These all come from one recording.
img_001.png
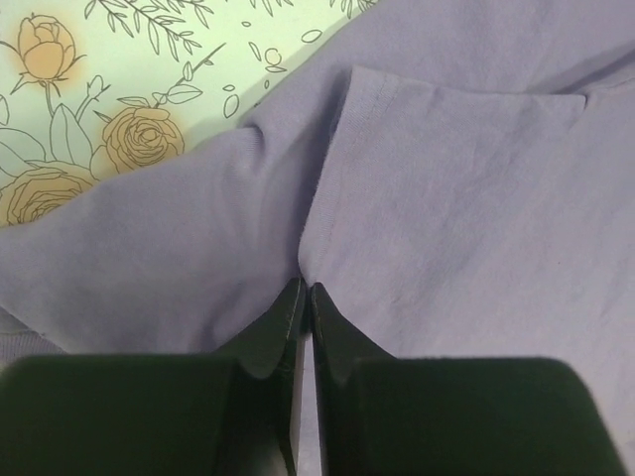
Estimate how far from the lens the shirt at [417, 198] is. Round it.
0.17 meters
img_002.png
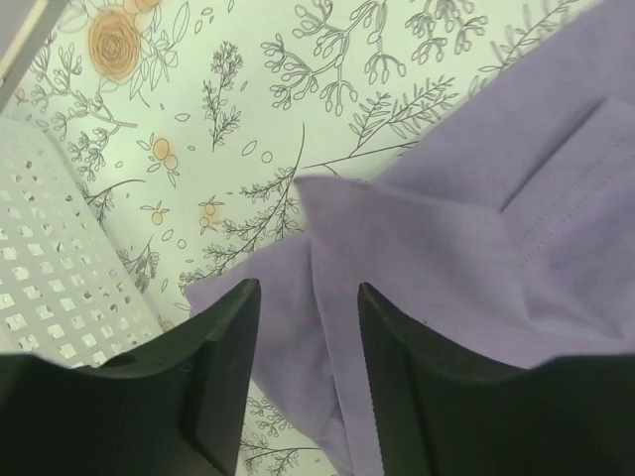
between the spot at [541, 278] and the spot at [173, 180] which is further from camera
the spot at [173, 180]
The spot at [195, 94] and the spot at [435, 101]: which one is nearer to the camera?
the spot at [435, 101]
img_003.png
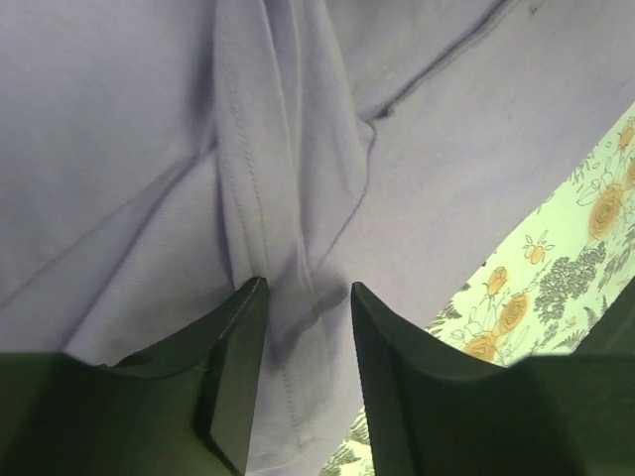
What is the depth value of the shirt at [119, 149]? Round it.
0.12 meters
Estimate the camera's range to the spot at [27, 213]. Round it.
0.11 meters
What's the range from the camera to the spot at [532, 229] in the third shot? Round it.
0.24 meters
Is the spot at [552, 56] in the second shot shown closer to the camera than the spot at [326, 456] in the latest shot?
yes
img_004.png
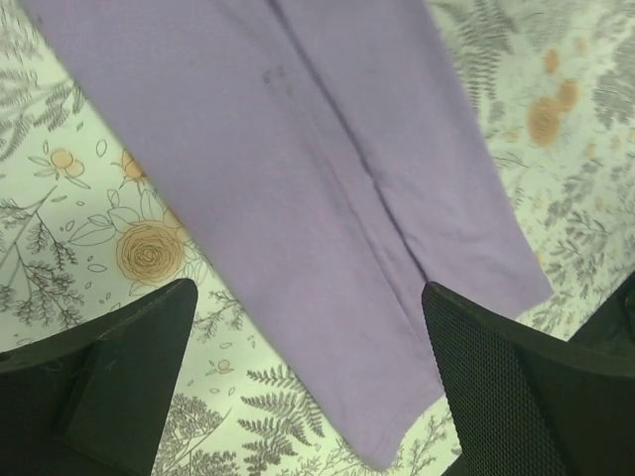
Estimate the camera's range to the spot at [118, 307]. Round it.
0.24 meters
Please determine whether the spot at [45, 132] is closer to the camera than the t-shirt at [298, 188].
yes
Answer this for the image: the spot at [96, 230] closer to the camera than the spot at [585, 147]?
yes
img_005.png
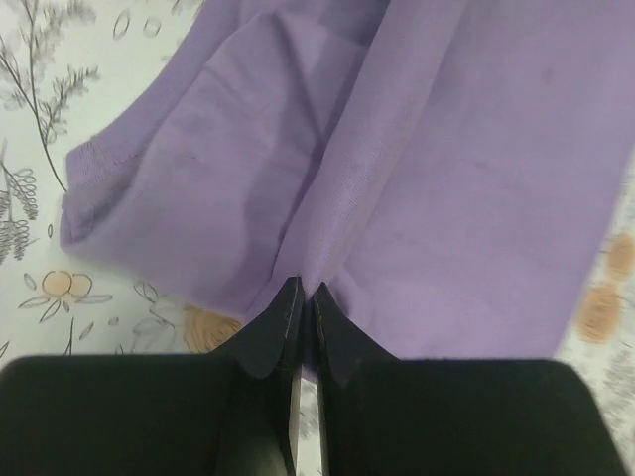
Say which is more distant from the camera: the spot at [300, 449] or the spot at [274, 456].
the spot at [300, 449]
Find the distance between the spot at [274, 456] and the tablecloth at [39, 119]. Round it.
0.15 meters
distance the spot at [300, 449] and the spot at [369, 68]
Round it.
0.18 meters
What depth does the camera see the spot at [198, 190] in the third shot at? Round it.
0.12 meters
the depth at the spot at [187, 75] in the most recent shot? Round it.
0.16 meters
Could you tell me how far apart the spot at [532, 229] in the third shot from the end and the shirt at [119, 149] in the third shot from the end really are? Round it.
0.23 meters
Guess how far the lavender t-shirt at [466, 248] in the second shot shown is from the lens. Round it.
0.16 meters
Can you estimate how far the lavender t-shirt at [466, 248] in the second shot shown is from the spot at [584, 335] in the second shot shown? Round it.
0.06 meters
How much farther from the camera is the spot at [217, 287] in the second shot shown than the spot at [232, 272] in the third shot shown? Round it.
0.08 meters
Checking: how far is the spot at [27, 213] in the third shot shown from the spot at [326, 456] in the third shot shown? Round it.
0.16 meters
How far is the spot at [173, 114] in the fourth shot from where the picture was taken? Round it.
0.24 meters
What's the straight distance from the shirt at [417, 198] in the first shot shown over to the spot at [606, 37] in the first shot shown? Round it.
0.11 meters
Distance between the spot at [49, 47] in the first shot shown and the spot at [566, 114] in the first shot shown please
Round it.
0.21 meters
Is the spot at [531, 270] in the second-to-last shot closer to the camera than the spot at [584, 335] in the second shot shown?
no
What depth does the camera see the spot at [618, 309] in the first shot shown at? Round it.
0.23 meters
